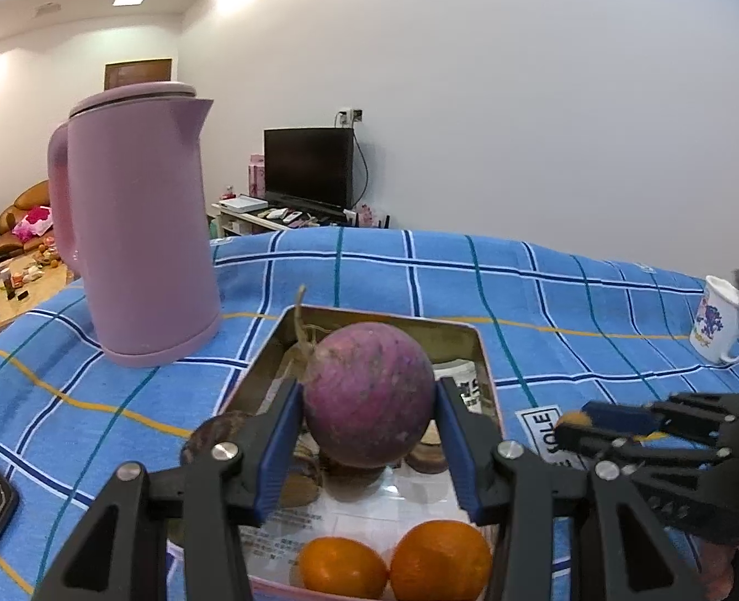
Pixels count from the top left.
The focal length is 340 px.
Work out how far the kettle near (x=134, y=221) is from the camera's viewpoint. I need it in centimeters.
Its depth is about 20.0 centimeters.
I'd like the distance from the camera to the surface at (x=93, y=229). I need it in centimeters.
About 19.0 centimeters from the camera.
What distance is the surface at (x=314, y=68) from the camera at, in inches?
Close to 67.5 inches.
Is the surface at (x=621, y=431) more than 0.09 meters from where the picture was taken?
yes
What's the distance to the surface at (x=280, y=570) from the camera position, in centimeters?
It's 11.9 centimeters away.
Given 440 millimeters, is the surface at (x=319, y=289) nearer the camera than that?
yes
